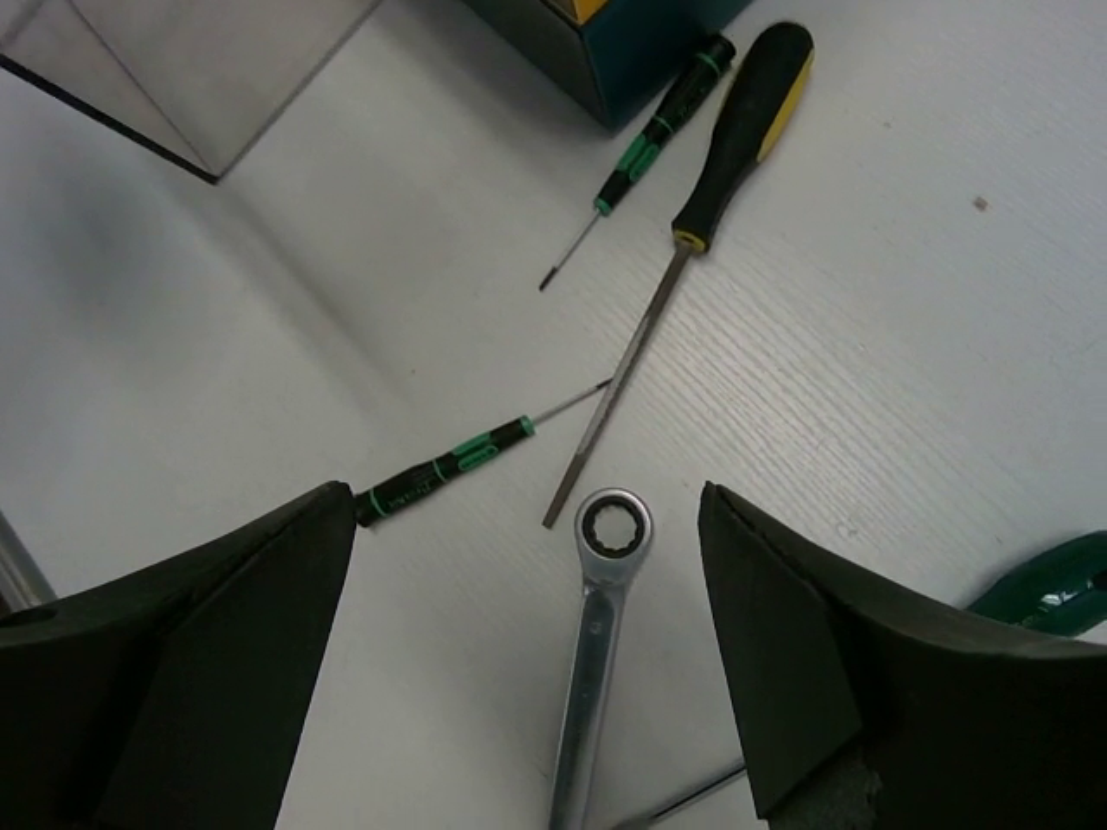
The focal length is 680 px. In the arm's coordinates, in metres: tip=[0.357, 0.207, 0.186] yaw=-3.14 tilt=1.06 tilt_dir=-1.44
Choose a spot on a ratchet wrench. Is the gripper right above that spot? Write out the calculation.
Ratchet wrench: at (609, 562)
Spot straight below the gripper: (620, 517)
Offset right in the picture ≈ -0.004 m
Offset up in the picture ≈ -0.020 m
Picture right, in the arm's axes = (cos(yaw), sin(yaw)) = (cos(-3.14), sin(-3.14)) = (-1.000, -0.002)
Picture up, in the arm's axes = (-sin(yaw), cos(yaw)) = (0.002, -1.000)
Move = offset right × picture right + offset up × picture up = -0.004 × (-1.000, -0.002) + (-0.020) × (0.002, -1.000) = (0.004, 0.020) m
New position = tip + move = (0.357, 0.207) + (0.004, 0.020) = (0.361, 0.227) m
Distance to move = √(0.004² + 0.020²) = 0.02040 m
Lined up (within 0.02 m)? 0.02040 ≥ 0.02, so no
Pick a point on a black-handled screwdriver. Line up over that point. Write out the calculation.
Black-handled screwdriver: at (713, 59)
Spot straight below the gripper: (620, 517)
Offset right in the picture ≈ 0.048 m
Offset up in the picture ≈ 0.218 m
Picture right, in the arm's axes = (cos(yaw), sin(yaw)) = (cos(-3.14), sin(-3.14)) = (-1.000, -0.002)
Picture up, in the arm's axes = (-sin(yaw), cos(yaw)) = (0.002, -1.000)
Move = offset right × picture right + offset up × picture up = 0.048 × (-1.000, -0.002) + 0.218 × (0.002, -1.000) = (-0.048, -0.218) m
New position = tip + move = (0.357, 0.207) + (-0.048, -0.218) = (0.309, -0.011) m
Distance to move = √((-0.048)² + (-0.218)²) = 0.223 m
Lined up to begin with (within 0.02 m)? 0.223 ≥ 0.02, so no
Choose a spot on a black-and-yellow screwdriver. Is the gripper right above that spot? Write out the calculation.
Black-and-yellow screwdriver: at (770, 82)
Spot straight below the gripper: (620, 517)
Offset right in the picture ≈ 0.072 m
Offset up in the picture ≈ 0.195 m
Picture right, in the arm's axes = (cos(yaw), sin(yaw)) = (cos(-3.14), sin(-3.14)) = (-1.000, -0.002)
Picture up, in the arm's axes = (-sin(yaw), cos(yaw)) = (0.002, -1.000)
Move = offset right × picture right + offset up × picture up = 0.072 × (-1.000, -0.002) + 0.195 × (0.002, -1.000) = (-0.072, -0.195) m
New position = tip + move = (0.357, 0.207) + (-0.072, -0.195) = (0.285, 0.012) m
Distance to move = √((-0.072)² + (-0.195)²) = 0.208 m
Lined up (within 0.02 m)? 0.208 ≥ 0.02, so no
